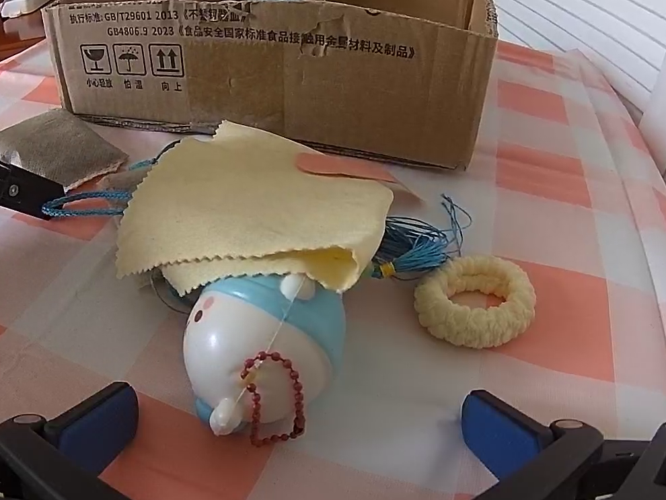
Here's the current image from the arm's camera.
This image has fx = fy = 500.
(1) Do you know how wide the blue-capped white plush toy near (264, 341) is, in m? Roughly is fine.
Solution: 0.04
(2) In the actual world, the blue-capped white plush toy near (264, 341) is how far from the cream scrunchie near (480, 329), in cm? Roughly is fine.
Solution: 8
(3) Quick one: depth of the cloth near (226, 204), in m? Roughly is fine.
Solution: 0.16
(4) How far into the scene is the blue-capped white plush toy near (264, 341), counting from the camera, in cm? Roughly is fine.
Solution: 12
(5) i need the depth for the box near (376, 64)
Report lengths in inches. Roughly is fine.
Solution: 8
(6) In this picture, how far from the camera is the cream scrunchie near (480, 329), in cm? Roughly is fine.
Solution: 16
